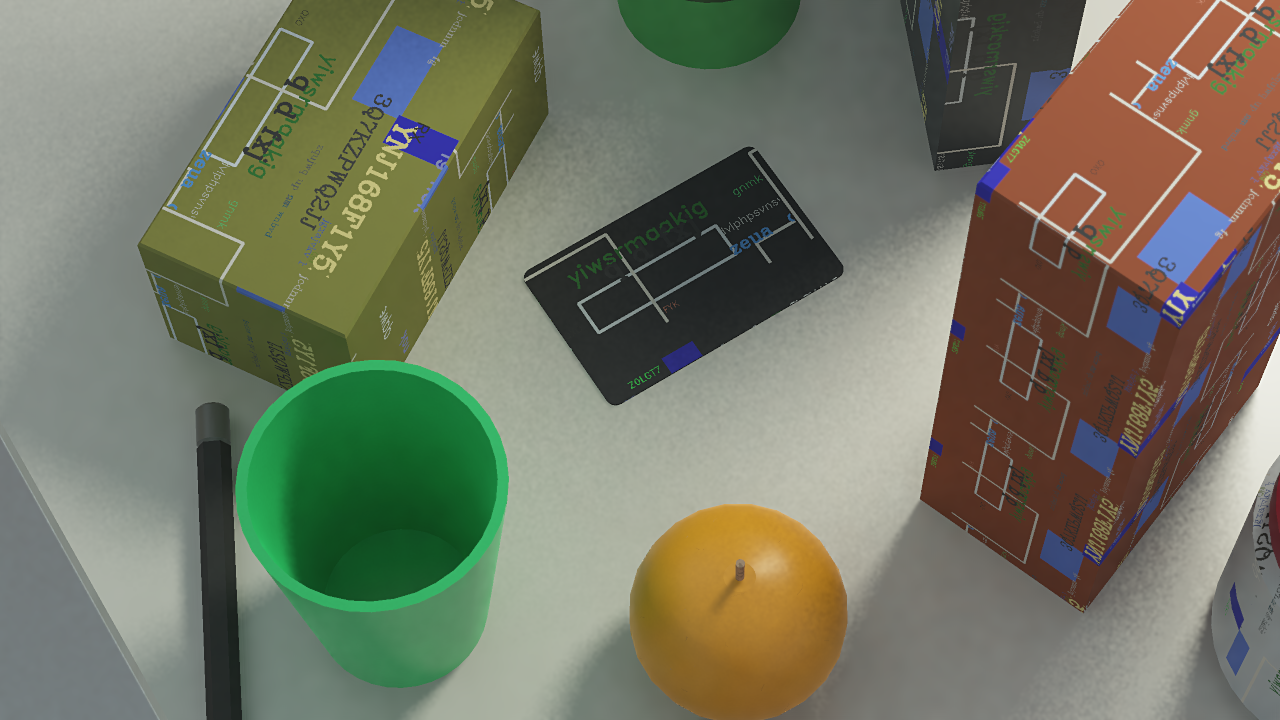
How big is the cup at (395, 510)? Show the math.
Physical span ≈ 7.1 cm
Edges: (285, 595), (497, 433)
Span in pixels = √((497 - 285)² + (595 - 433)²) = 267 px
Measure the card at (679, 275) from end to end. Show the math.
Physical span ≈ 8.6 cm
Edges: (566, 341), (798, 206)
Span in pixels = √((798 - 566)² + (341 - 206)²) = 268 px
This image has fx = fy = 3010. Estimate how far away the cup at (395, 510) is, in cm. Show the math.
Distance = focal length × physical span / span in pixels = 3010 × 7.1 / 267 = 80.0 cm
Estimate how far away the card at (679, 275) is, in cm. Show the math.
Distance = focal length × physical span / span in pixels = 3010 × 8.6 / 268 = 96.6 cm
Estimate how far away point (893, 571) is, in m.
0.889
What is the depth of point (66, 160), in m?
0.952
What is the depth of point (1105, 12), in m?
0.970
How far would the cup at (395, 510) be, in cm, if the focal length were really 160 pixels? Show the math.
Distance = focal length × physical span / span in pixels = 160 × 7.1 / 267 = 4.3 cm
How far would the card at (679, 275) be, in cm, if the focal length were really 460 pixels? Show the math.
Distance = focal length × physical span / span in pixels = 460 × 8.6 / 268 = 14.8 cm
